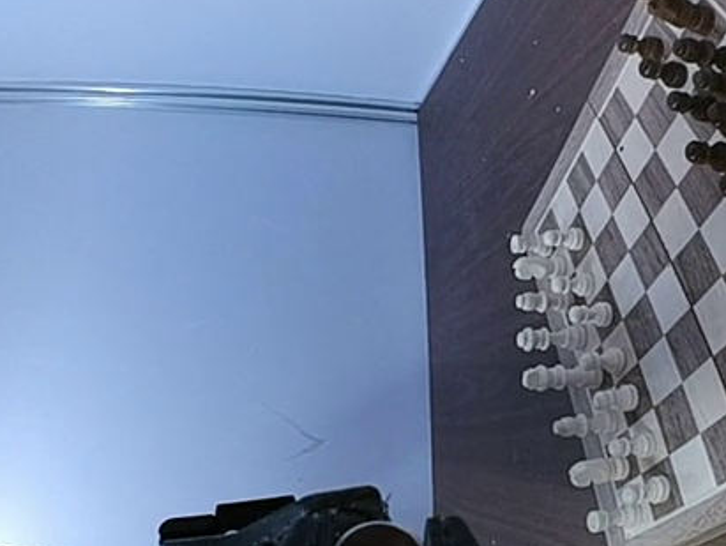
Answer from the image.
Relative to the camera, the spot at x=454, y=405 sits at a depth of 0.715 meters.
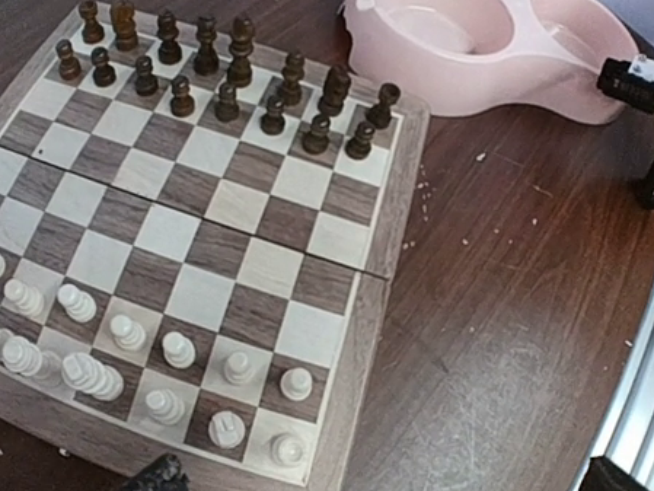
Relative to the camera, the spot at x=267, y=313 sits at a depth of 0.257 meters.
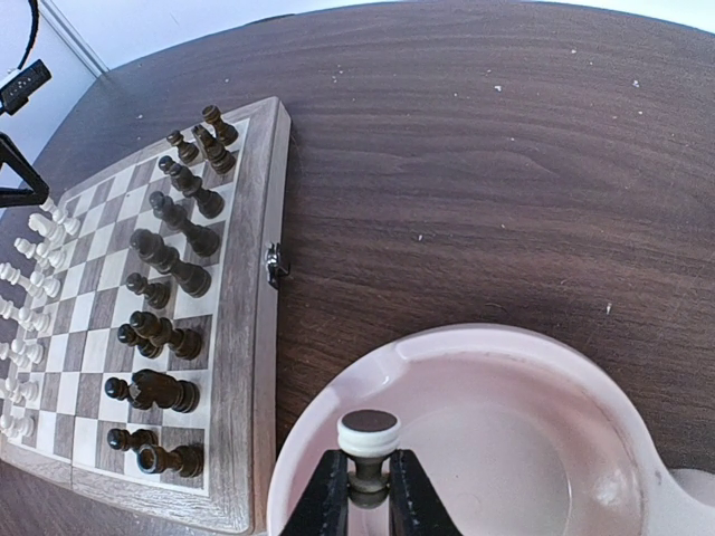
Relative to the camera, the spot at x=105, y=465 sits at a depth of 0.166 meters.
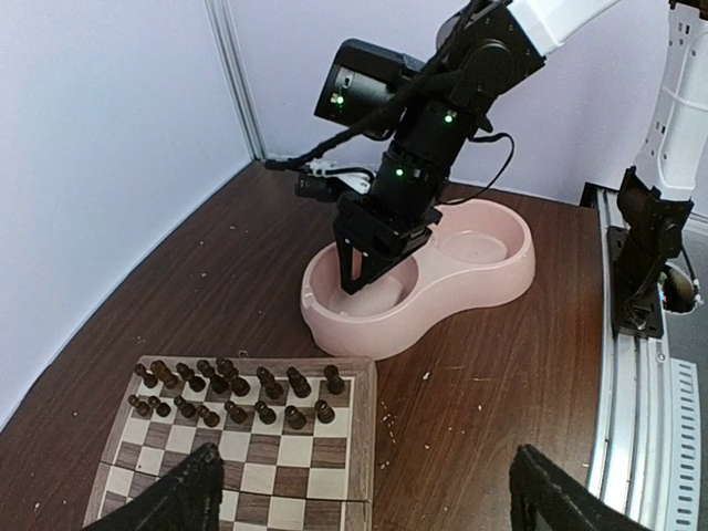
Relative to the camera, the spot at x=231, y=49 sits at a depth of 0.650 meters.
